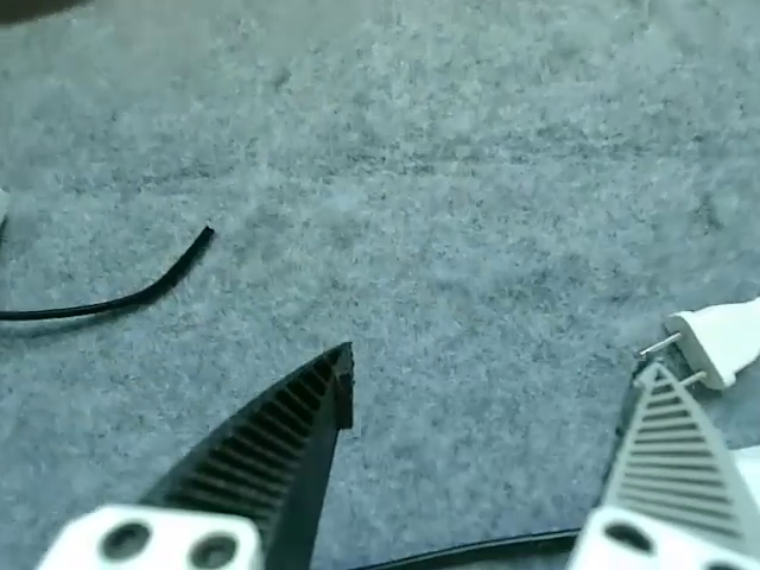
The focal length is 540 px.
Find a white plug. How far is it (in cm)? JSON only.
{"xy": [719, 339], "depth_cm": 15.4}
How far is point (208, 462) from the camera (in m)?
0.09
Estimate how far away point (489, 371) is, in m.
0.17
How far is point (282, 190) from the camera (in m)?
0.20
